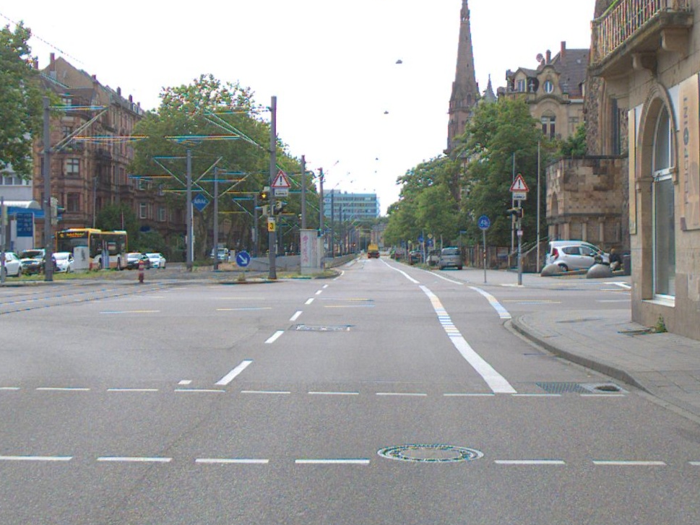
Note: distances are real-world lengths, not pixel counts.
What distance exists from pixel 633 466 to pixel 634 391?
4.47 meters

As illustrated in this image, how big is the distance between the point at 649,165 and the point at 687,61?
3325mm

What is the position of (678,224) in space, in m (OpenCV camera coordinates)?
(5.25, -0.58, 18.43)

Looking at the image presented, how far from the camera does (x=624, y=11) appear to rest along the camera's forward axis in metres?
20.1

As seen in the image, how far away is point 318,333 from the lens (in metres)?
21.5

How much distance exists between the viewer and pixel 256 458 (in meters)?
8.24

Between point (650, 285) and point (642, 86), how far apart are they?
344cm

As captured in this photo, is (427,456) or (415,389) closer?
(427,456)

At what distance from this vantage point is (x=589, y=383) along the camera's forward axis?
13.2 meters

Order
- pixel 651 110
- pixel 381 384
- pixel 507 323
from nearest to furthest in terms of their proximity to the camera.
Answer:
pixel 381 384 < pixel 651 110 < pixel 507 323

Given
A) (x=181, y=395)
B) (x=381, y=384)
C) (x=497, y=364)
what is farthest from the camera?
(x=497, y=364)

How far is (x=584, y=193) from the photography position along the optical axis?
71.6 m

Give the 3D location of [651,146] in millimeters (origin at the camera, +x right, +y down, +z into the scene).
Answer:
(5428, -1995, 20788)

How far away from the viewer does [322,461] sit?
8122mm

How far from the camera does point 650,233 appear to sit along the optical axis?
68.5 feet

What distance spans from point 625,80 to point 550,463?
15186 millimetres

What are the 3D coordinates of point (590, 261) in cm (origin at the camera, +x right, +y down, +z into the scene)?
(1324, -4, 6369)

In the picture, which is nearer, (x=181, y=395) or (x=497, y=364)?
(x=181, y=395)

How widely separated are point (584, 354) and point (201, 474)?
384 inches

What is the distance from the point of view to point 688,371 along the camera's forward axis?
1326cm

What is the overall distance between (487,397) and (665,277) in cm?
1008

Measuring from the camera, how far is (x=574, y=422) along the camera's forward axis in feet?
32.7

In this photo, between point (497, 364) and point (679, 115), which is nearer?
point (497, 364)
